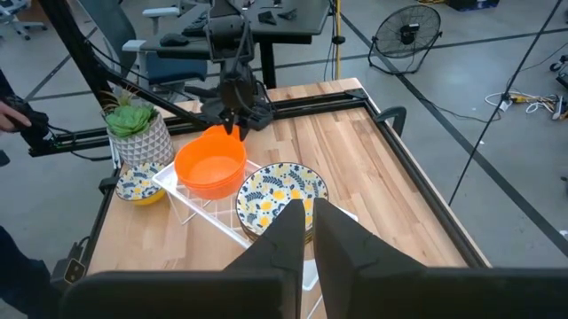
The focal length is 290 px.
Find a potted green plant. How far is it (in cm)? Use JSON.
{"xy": [137, 128], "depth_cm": 67.3}
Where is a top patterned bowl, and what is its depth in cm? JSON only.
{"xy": [285, 182], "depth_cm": 43.1}
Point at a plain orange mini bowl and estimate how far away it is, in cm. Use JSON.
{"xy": [209, 162], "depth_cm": 52.5}
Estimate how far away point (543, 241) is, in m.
1.461
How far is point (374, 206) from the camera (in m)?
0.635
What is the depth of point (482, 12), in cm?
373.6
